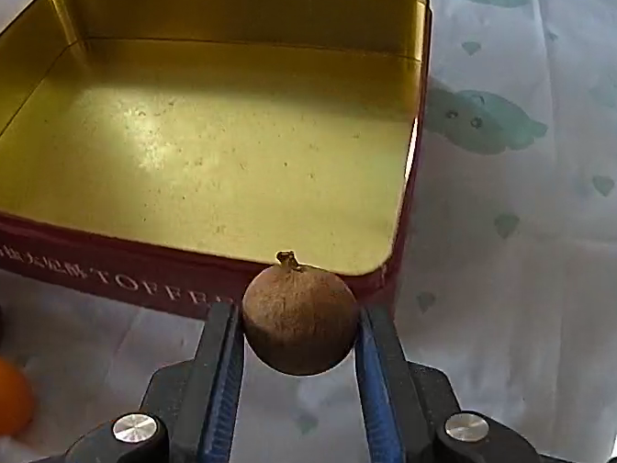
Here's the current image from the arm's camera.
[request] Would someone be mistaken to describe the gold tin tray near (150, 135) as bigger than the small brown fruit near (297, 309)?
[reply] no
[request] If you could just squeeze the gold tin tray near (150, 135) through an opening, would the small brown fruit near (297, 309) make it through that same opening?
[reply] yes
